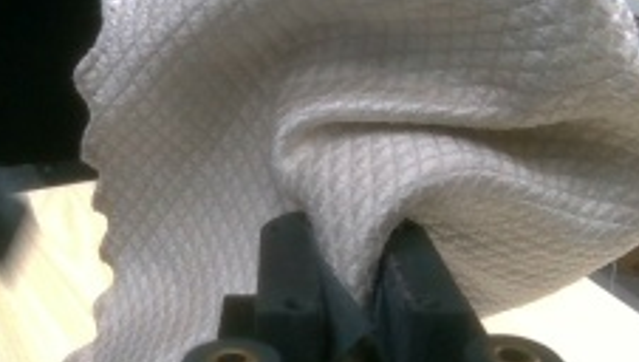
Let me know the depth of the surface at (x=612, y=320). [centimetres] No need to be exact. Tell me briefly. The surface at (x=612, y=320) sits about 47 centimetres away.
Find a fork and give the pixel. I can't see the fork here.
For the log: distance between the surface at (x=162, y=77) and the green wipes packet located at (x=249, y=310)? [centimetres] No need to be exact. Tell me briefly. I can't tell, because I don't see any green wipes packet.
